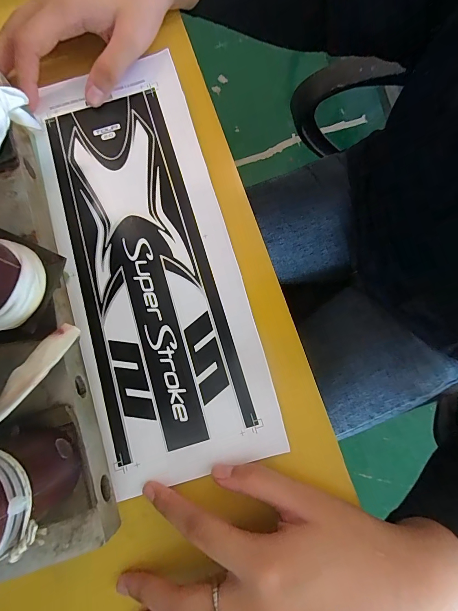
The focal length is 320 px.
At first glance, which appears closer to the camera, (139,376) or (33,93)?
(139,376)

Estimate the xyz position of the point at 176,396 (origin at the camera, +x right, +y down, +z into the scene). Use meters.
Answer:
(-0.036, 0.062, 0.221)

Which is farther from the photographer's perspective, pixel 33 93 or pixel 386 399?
pixel 386 399

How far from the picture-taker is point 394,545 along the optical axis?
0.178 metres

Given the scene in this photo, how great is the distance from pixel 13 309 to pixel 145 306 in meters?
0.081

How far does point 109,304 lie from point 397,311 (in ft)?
1.265

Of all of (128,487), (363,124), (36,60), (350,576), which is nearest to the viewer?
(350,576)

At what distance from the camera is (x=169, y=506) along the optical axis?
0.634 feet

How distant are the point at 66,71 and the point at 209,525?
0.341m

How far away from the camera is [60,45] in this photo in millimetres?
243

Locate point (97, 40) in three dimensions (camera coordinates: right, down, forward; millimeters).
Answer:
(-103, -206, 248)

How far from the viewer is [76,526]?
0.559 ft

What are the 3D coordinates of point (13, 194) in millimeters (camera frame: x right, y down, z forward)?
(-136, -70, 202)

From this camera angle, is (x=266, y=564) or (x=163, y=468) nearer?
(x=266, y=564)

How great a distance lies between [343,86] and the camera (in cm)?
46.4

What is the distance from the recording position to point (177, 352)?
0.740 ft

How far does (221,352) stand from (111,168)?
0.165m

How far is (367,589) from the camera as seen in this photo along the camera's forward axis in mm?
166

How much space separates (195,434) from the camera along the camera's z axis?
21.7 centimetres

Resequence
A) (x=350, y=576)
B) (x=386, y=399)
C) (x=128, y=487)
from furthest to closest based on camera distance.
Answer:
(x=386, y=399)
(x=128, y=487)
(x=350, y=576)

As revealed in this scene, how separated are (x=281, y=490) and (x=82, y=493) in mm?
111

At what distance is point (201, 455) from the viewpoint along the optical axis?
214 mm

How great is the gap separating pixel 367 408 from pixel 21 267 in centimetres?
44.8
